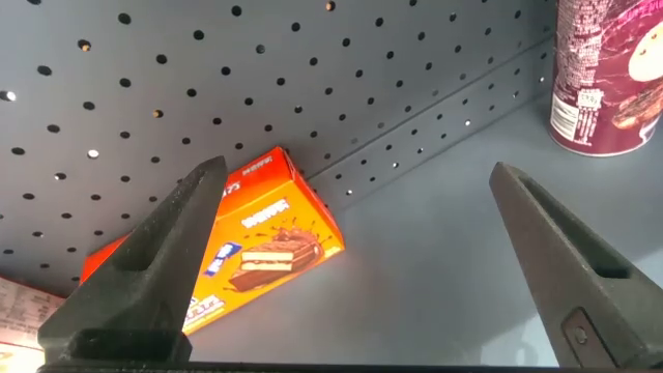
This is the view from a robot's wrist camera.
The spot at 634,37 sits 21 centimeters from the camera.
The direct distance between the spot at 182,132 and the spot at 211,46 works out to 6 centimeters.
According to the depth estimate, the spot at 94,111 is 22 centimeters from the camera.
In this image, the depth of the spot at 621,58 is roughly 22 centimeters.
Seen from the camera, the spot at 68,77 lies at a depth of 20 centimeters.
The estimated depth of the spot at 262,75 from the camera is 24 centimeters.
